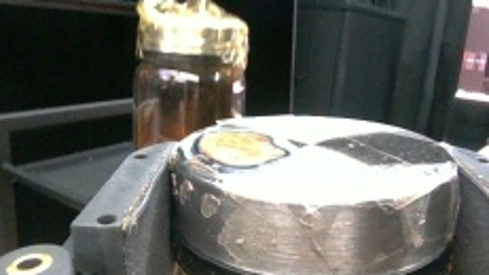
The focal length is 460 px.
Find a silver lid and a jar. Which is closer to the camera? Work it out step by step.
Silver lid: at (318, 197), depth ≈ 7.1 cm
Jar: at (189, 34), depth ≈ 20.8 cm
Depths: 7.1 < 20.8
Closer: silver lid
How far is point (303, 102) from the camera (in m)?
1.647
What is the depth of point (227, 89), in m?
0.220
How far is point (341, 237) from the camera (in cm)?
7.0
